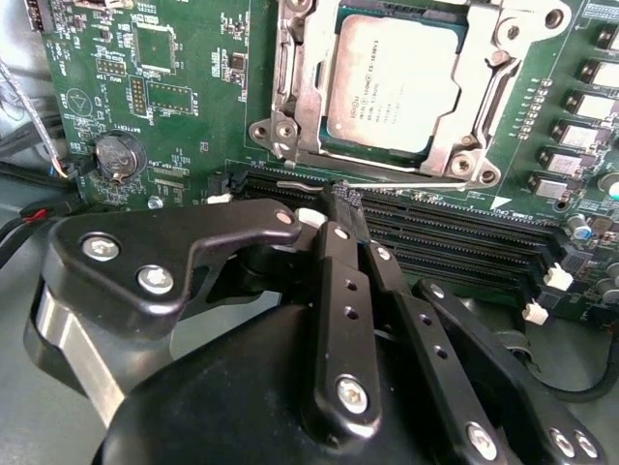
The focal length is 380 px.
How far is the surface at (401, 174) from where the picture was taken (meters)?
Around 0.156 m
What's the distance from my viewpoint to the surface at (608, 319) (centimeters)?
Around 17.8 cm
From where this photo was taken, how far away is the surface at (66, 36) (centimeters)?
Around 15.5 cm
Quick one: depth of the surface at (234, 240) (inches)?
Around 3.8 in
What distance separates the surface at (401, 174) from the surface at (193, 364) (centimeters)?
Around 11.7 cm
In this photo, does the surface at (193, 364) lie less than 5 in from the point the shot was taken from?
Yes
